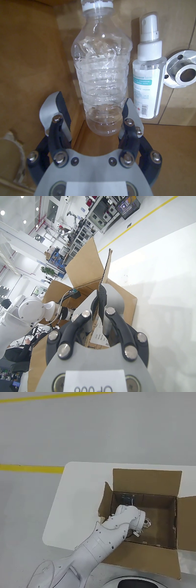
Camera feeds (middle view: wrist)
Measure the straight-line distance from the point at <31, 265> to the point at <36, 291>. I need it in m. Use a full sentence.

Measured in 3D, the distance from the point at <31, 265> to the point at <36, 291> is 1.942 m.

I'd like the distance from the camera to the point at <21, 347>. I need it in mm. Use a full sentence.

From where the picture was taken, the point at <21, 347> is about 1565 mm away.

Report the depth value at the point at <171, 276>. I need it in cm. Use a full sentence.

Looking through the camera, the point at <171, 276> is about 25.8 cm away.

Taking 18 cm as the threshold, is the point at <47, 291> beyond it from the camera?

yes

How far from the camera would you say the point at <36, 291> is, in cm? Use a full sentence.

The point at <36, 291> appears at a camera distance of 651.7 cm.

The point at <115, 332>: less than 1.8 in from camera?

no

